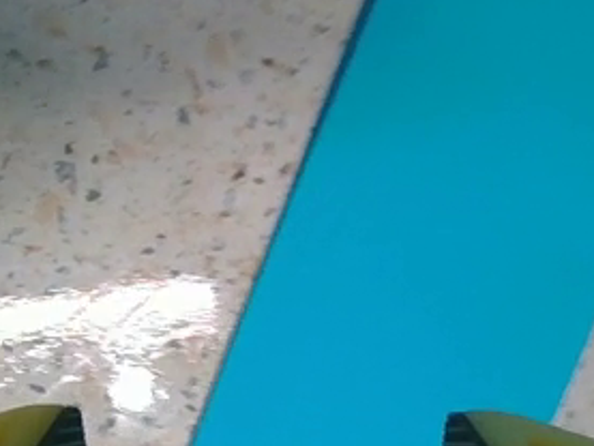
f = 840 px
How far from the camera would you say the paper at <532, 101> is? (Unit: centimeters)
17.8 centimeters
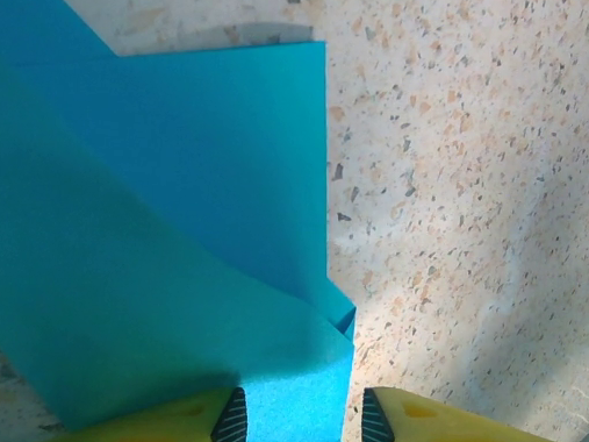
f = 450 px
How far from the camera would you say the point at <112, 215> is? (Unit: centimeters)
6.4 centimeters
